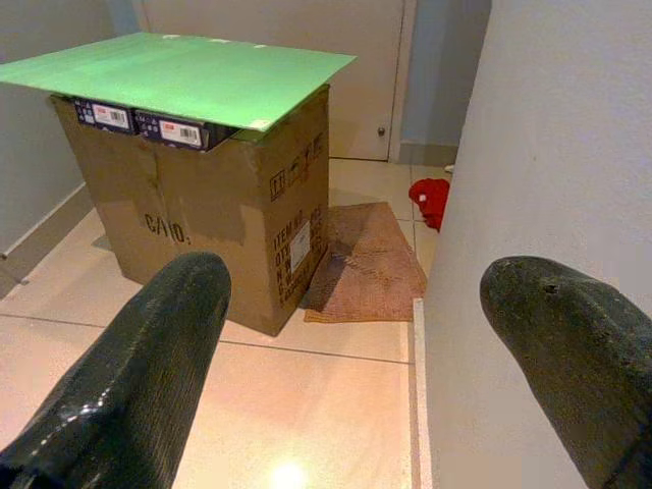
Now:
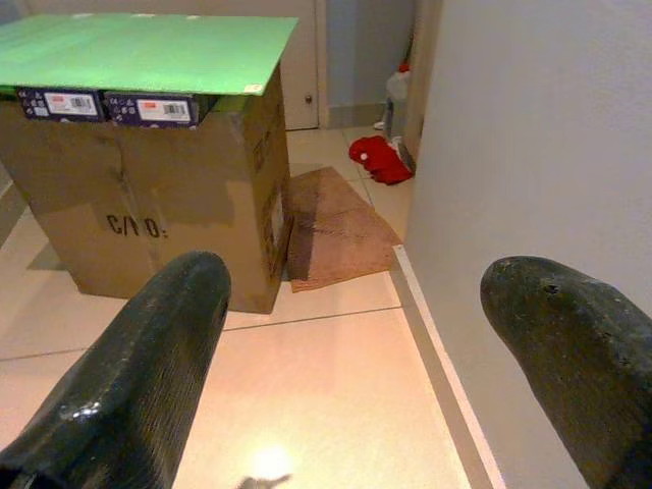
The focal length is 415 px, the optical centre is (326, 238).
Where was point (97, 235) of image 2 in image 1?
[137, 230]
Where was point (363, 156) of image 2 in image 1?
[421, 197]
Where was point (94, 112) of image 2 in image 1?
[126, 126]
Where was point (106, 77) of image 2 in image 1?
[142, 97]
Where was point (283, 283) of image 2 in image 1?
[298, 310]
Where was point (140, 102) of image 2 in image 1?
[162, 123]
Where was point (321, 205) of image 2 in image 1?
[362, 239]
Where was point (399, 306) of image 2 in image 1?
[406, 362]
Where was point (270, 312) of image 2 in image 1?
[276, 335]
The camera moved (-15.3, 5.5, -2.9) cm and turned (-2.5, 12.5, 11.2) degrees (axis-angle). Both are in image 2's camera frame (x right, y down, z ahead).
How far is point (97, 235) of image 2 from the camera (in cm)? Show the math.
Same point in image 1: (137, 230)
Lens distortion: small
Without the rotation = (137, 230) rotated by (2.5, -12.5, -11.2) degrees = (15, 261)
Shift in x = 15 - 97 = -82 px
Pixels from centre = 15 - 326 = -311 px
Depth = (focal length * move right - pixels from centre * move ahead) / shift = (415 * (-15.3) - (-311) * (-2.9)) / (-82) = (-6349.5 - 901.9) / (-82) = -7251.4 / (-82) = 88.4 cm
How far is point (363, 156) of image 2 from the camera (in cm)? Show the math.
Same point in image 1: (421, 197)
Lens distortion: small
Without the rotation = (421, 197) rotated by (2.5, -12.5, -11.2) degrees = (318, 171)
Shift in x = 318 - 363 = -45 px
Pixels from centre = 318 - 326 = -8 px
Depth = (focal length * move right - pixels from centre * move ahead) / shift = (415 * (-15.3) - (-8) * (-2.9)) / (-45) = (-6349.5 - 23.2) / (-45) = -6372.7 / (-45) = 141.6 cm
